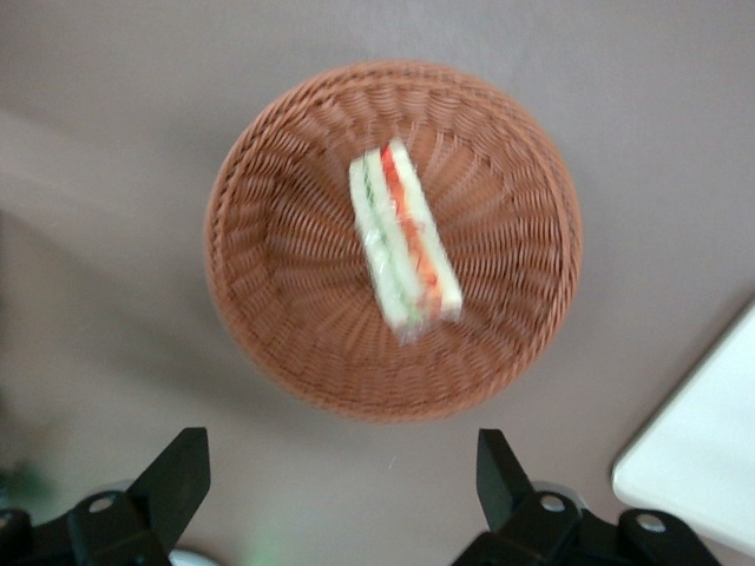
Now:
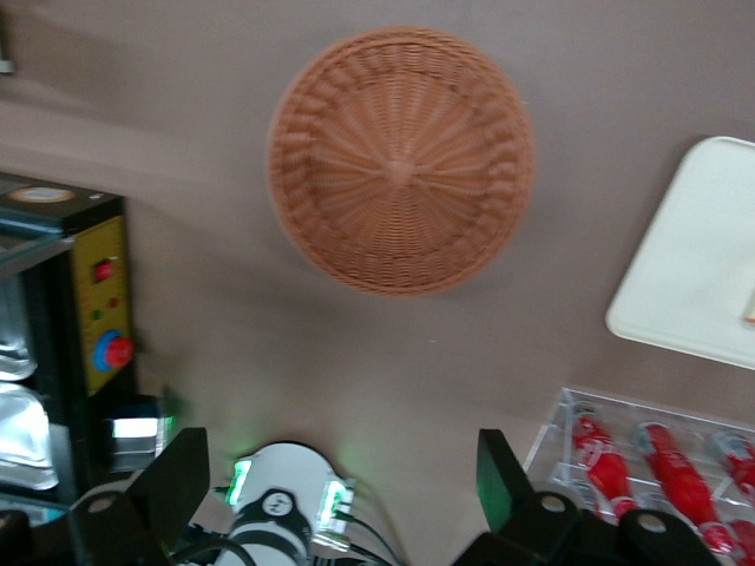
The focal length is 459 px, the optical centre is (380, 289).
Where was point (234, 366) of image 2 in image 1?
[123, 449]
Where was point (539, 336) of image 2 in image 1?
hidden
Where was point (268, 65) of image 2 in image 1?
[234, 73]
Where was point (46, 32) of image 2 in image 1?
out of view
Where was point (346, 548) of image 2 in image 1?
out of view
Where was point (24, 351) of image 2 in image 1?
out of view
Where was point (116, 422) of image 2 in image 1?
out of view
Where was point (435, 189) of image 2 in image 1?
hidden
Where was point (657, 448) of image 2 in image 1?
out of view
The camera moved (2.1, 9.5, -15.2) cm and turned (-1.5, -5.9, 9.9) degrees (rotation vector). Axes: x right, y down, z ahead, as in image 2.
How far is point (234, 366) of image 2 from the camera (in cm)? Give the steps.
Same point in image 1: (123, 449)
Lens distortion: small
Corrected for the turn = (123, 449) rotated by (1.5, 5.9, -9.9) degrees = (212, 464)
Shift in y = 464 - 366 = 98 px
Pixels from centre = 464 - 289 = 175 px
Depth = (focal length · move down - pixels from centre · move ahead) / shift = (459 · 9.5 - 175 · (-15.2)) / 98 = (4360.5 - (-2660)) / 98 = 7020.5 / 98 = 71.6 cm
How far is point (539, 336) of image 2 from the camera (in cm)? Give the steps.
Same point in image 1: hidden, so can't triangulate
Estimated depth ≈ 63.5 cm
